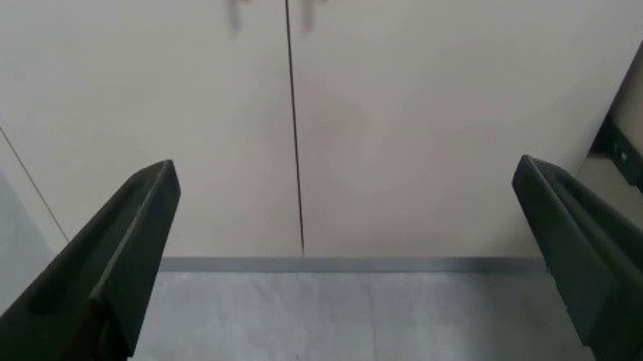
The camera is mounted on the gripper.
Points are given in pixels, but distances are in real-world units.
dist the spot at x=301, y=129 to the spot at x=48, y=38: 322 millimeters
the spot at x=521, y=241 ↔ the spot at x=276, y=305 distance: 448 millimeters
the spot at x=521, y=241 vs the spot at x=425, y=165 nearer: the spot at x=425, y=165
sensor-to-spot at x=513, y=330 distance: 797 millimeters
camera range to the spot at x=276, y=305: 840 millimeters
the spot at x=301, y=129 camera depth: 611 millimeters
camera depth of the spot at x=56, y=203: 706 millimeters
